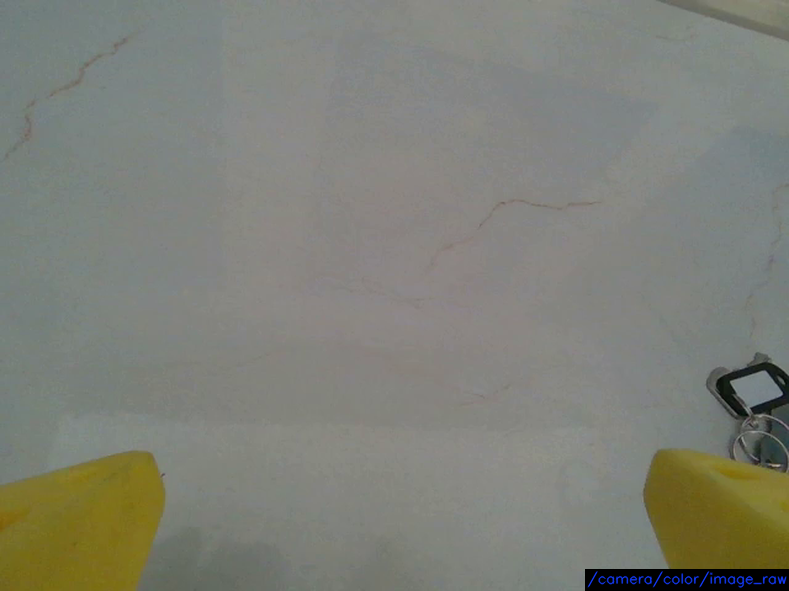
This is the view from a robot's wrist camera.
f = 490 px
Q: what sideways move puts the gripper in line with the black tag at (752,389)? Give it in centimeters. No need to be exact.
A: It's 18 centimeters right.
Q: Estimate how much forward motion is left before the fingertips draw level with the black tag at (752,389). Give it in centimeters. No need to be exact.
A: I'd say 13 centimeters.
